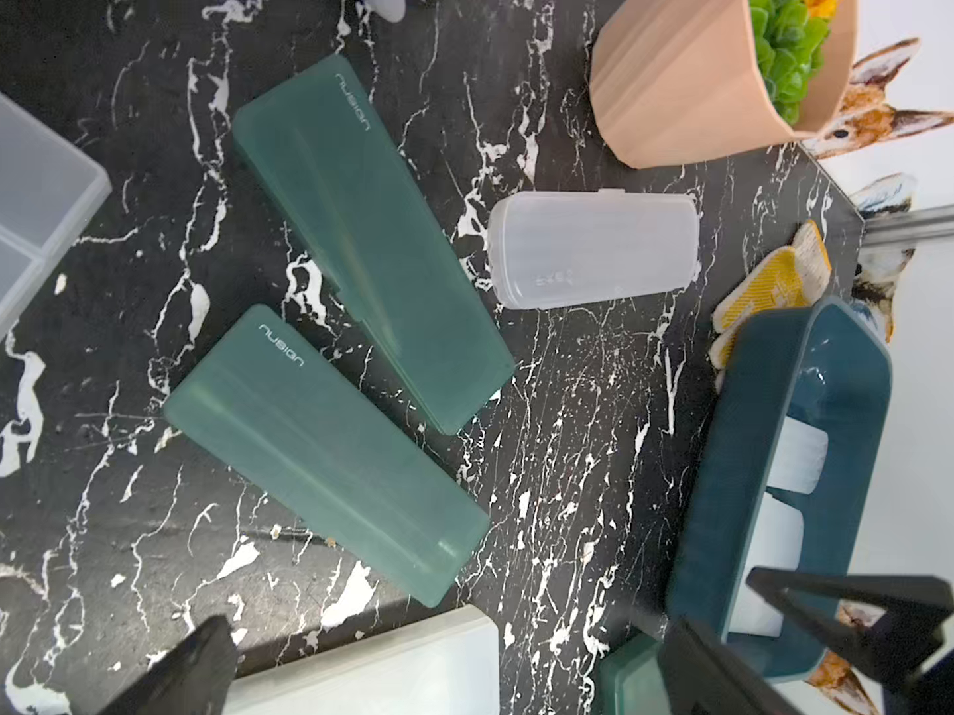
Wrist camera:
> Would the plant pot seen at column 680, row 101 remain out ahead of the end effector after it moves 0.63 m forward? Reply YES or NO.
NO
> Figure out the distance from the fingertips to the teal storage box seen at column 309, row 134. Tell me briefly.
That's about 0.221 m.
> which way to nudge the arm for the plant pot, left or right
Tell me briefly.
I'd say right.
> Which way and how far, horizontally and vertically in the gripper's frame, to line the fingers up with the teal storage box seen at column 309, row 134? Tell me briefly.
Shift 0.070 m left and 0.094 m up.
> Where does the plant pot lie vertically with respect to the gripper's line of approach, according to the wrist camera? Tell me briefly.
Approximately 0.113 m up.
